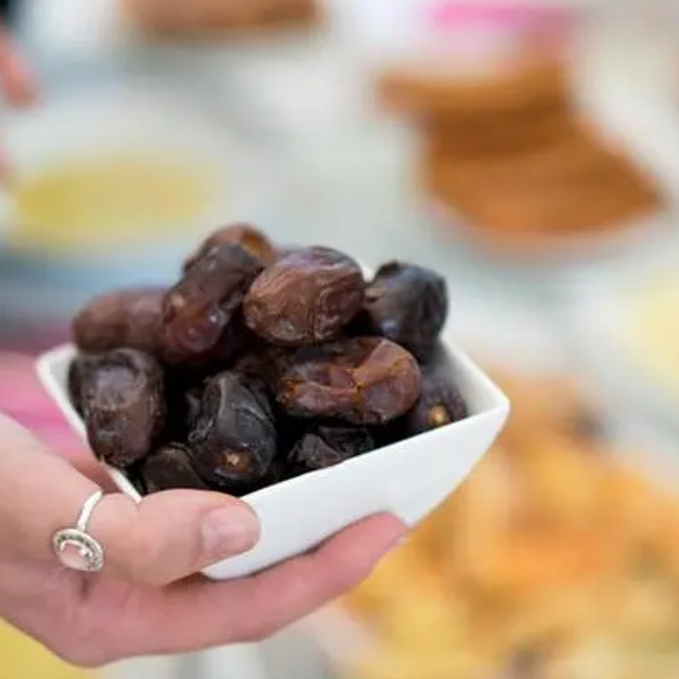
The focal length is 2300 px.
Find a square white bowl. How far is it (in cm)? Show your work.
Position in the image: (348, 480)
Endpoints: (114, 477), (480, 457)
Apparent size = √((480 - 114)² + (477 - 457)²) = 367 px
Actual size ≈ 10.2 cm
Depth = focal length · actual size / apparent size = 2300 · 10.2 / 367 = 63.9 cm
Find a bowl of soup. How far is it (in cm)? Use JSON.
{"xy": [93, 188], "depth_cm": 114.1}
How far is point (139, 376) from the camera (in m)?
0.640
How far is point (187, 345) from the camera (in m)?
0.643
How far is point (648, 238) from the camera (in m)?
1.059
